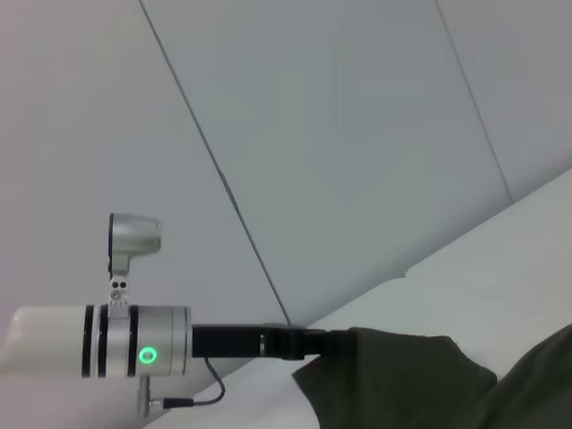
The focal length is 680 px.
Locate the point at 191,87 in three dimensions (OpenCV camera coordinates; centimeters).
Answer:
(-11.5, -15.5, 82.7)

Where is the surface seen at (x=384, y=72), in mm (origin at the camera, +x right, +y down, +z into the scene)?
(133, -192, 913)

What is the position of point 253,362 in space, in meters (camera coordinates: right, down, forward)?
(-0.040, 0.182, 0.840)

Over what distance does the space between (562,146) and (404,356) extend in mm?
587

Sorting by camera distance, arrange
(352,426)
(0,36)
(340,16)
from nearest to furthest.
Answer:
(352,426) → (0,36) → (340,16)

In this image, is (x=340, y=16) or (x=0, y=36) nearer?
(x=0, y=36)

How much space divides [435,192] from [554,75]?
26.2 cm

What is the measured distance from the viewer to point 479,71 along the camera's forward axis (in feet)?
3.17

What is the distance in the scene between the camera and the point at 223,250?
858 millimetres

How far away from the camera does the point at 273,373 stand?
0.78m

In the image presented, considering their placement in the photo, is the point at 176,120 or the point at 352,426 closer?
the point at 352,426

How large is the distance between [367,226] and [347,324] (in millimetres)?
157

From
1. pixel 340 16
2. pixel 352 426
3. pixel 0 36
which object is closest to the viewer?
pixel 352 426

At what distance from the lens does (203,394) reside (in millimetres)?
825

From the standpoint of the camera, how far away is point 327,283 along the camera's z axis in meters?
0.91

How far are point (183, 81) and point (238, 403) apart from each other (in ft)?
1.26

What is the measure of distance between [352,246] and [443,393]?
15.19 inches

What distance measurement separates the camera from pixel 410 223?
3.110 ft

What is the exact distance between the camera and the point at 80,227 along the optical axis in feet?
2.61

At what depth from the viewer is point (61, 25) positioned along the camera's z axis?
0.77m

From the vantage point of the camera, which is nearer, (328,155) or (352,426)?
(352,426)

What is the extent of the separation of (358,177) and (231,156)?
180mm

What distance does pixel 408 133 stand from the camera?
3.065 ft
